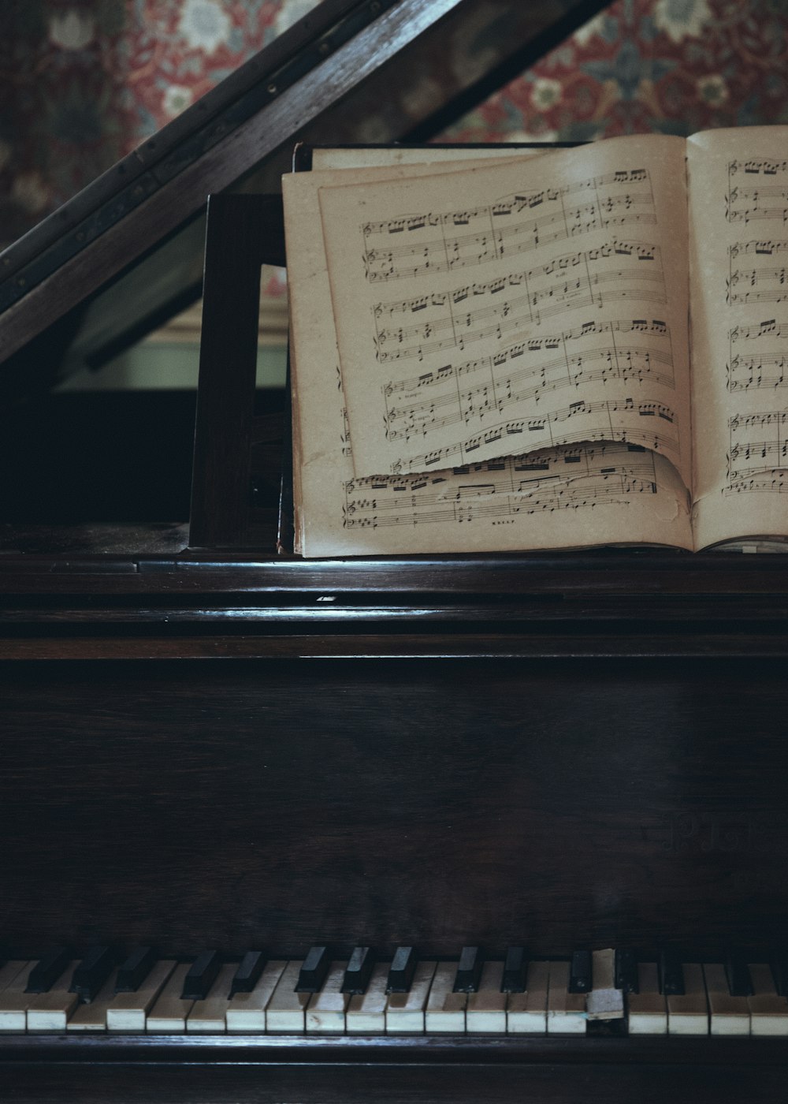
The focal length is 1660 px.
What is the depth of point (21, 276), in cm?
116.6
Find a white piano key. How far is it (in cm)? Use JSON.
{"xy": [255, 1001], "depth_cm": 99.5}
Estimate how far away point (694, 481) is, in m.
1.019
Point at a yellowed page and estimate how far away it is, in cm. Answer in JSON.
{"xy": [445, 494], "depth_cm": 103.4}
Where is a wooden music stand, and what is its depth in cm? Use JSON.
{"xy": [232, 383], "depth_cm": 108.0}
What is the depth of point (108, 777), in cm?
103.9
